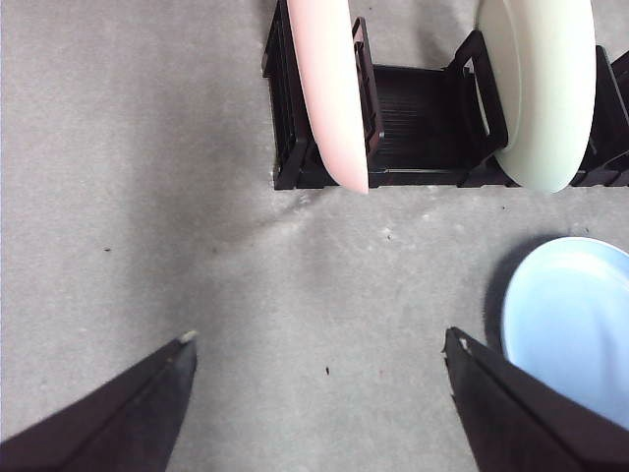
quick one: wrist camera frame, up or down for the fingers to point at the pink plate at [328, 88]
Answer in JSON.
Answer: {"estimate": "up"}
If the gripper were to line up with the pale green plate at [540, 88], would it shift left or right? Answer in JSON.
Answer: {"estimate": "right"}
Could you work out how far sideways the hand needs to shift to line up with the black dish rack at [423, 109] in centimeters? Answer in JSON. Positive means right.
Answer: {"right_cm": 9.4}
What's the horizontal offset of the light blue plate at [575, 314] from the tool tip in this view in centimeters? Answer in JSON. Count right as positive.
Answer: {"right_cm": 22.5}
